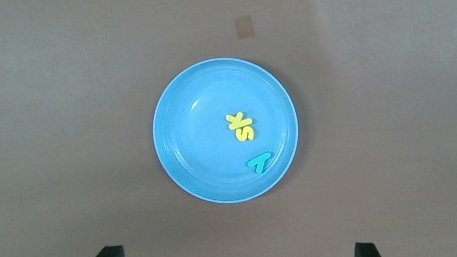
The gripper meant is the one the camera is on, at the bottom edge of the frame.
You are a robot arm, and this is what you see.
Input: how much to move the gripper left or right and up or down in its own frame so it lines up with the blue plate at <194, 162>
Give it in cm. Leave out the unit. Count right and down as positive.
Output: -9.2, 5.2
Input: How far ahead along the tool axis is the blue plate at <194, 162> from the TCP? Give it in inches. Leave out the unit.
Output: 15.0
